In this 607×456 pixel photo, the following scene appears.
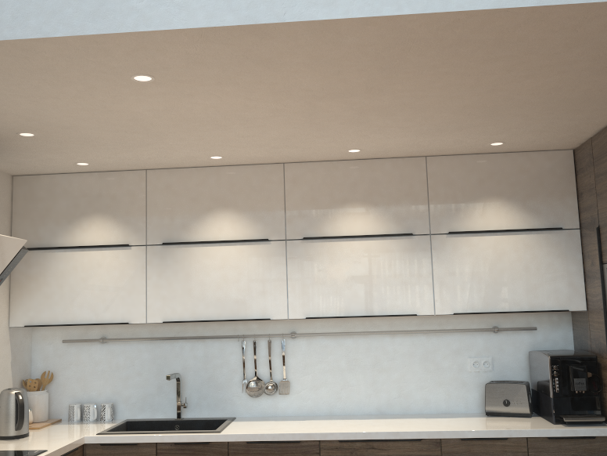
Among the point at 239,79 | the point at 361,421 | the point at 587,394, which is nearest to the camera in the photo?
the point at 239,79

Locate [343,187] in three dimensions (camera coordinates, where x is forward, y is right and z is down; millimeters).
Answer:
(4189, 243, -244)

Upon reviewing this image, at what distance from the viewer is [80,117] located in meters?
3.12

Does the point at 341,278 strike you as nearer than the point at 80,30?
No

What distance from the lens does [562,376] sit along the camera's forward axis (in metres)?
3.84

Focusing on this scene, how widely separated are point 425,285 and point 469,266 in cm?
28

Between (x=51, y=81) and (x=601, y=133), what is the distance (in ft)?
8.98

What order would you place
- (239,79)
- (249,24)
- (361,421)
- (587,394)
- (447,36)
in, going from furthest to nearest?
1. (361,421)
2. (587,394)
3. (239,79)
4. (447,36)
5. (249,24)

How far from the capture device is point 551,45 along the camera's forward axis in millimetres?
2429

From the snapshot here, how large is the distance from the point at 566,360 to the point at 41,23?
313 cm

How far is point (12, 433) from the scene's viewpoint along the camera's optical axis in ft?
12.5

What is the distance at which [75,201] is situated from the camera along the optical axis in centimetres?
430

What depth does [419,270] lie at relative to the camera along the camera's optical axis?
410 cm

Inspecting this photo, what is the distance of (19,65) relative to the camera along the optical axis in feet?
8.04

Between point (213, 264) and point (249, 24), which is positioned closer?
point (249, 24)

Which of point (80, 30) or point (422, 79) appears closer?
point (80, 30)

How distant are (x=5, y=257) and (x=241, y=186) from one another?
1395 millimetres

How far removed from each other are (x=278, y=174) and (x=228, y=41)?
76.9 inches

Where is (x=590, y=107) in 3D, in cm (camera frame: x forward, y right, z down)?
(324, 134, -56)

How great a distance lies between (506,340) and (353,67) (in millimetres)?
2416

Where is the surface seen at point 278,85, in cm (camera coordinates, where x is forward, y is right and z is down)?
(276, -10, -57)

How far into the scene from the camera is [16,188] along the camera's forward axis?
171 inches

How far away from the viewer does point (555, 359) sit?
384 cm
